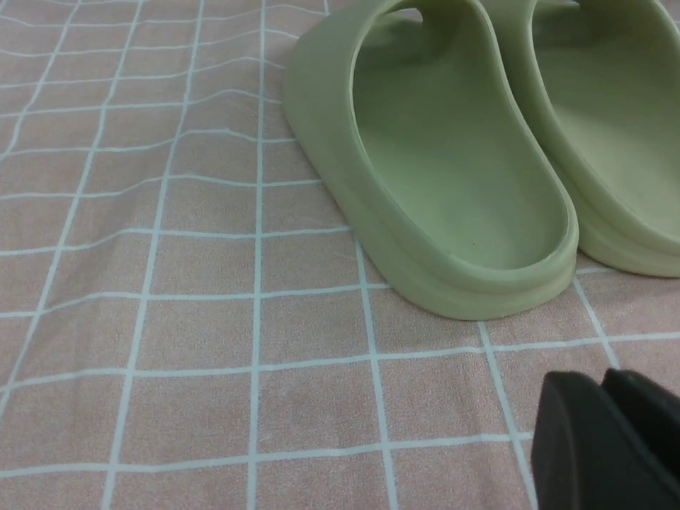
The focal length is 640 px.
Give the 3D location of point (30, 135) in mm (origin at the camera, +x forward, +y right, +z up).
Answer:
(368, -176, 68)

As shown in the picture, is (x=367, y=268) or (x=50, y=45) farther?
(x=50, y=45)

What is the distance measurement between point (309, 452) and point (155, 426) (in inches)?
2.27

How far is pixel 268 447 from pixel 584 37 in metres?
0.324

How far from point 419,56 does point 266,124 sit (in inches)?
4.15

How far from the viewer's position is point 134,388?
24.7 centimetres

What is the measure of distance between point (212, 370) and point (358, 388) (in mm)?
58

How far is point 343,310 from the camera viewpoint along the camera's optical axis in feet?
0.907

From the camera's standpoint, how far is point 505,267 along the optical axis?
0.891ft

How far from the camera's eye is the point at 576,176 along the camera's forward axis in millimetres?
291

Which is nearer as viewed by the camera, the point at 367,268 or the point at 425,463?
the point at 425,463

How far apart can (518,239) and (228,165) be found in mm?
158

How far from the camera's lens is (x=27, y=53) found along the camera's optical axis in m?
0.424

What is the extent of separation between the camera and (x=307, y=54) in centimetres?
35.9

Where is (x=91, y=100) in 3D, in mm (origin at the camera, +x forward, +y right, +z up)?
(392, -150, 93)

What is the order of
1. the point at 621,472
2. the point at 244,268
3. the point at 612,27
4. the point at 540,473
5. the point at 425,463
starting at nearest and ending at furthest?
1. the point at 621,472
2. the point at 540,473
3. the point at 425,463
4. the point at 244,268
5. the point at 612,27

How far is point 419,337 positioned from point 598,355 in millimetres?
73

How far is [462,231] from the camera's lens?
0.954 feet

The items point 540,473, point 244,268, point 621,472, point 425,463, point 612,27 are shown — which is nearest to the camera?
point 621,472

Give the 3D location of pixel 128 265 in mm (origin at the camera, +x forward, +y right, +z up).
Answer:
(291, -96, -5)

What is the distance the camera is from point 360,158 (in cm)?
29.5

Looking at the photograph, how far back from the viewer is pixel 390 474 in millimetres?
223

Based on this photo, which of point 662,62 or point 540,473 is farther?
point 662,62
